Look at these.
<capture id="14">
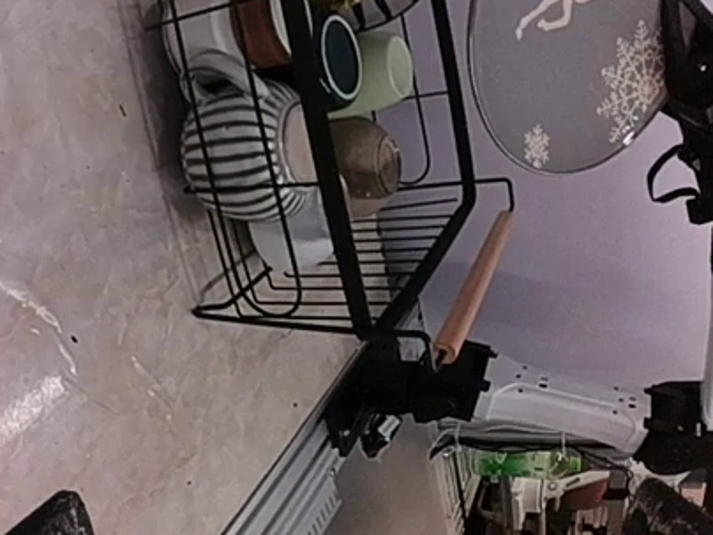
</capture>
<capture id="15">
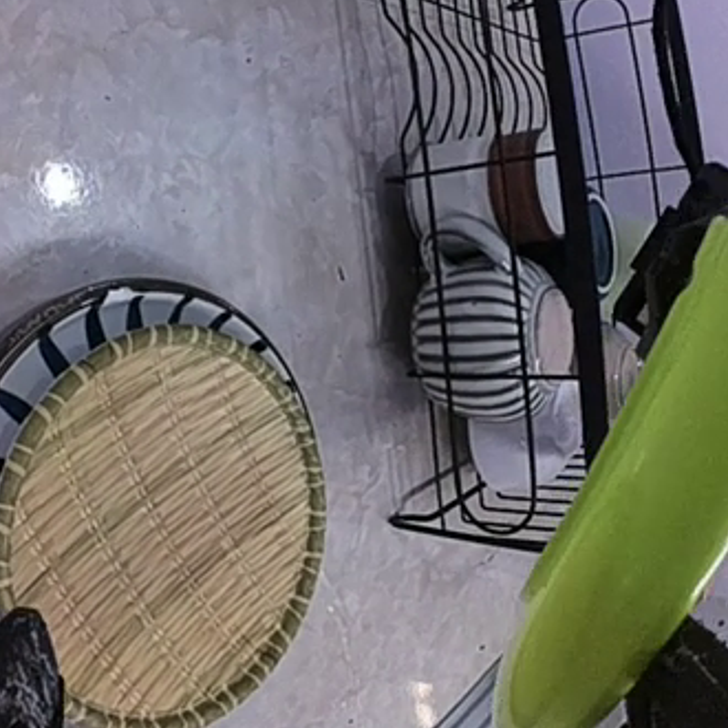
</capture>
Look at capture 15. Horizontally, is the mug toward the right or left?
Right

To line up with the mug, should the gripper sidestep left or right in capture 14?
Left

